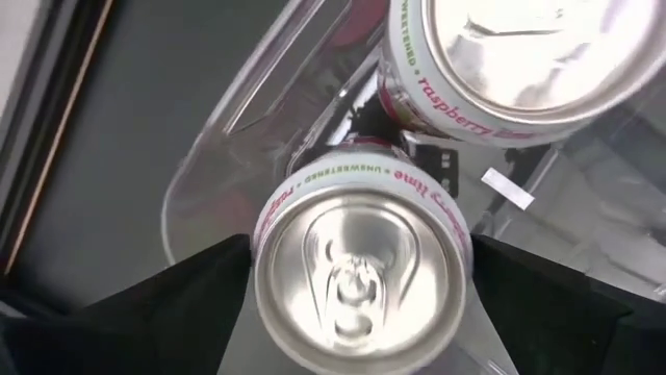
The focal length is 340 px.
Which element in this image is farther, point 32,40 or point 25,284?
point 25,284

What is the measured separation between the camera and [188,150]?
217mm

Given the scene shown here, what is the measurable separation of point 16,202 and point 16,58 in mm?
96

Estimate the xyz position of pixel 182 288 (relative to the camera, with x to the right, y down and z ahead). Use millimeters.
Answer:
(-32, 20, 69)

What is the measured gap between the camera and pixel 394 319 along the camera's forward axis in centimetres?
8.8

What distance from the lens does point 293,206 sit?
0.273ft

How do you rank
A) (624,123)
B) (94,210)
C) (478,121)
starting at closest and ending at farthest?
(478,121) → (624,123) → (94,210)

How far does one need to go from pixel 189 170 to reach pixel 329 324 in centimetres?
16.9

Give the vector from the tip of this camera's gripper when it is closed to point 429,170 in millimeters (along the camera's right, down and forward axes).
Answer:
(45, -31, 90)

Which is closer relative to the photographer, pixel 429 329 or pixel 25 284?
pixel 429 329

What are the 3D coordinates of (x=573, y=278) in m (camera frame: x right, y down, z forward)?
(0.052, 0.019, 0.072)

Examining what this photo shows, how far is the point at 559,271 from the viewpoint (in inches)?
3.04

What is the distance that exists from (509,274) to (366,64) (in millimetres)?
147

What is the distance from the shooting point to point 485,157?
0.649ft

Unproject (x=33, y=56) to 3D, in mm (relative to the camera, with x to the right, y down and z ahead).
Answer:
(-184, -82, 203)

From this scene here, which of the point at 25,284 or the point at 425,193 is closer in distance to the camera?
the point at 425,193

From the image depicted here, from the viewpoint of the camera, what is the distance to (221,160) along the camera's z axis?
21.6cm

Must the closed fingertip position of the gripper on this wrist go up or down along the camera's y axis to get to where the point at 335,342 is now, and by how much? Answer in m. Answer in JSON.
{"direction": "down", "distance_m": 0.021}

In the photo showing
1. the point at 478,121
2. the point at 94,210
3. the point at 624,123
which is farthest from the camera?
the point at 94,210

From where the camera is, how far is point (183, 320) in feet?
0.223

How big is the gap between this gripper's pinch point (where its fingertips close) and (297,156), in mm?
114

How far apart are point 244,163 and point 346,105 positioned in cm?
7.4

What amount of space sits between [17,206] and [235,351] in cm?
18.4

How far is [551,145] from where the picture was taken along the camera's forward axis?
0.633 feet

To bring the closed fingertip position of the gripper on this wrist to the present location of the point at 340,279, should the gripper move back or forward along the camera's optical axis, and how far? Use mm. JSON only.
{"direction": "back", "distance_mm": 24}

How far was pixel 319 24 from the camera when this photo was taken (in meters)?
0.195
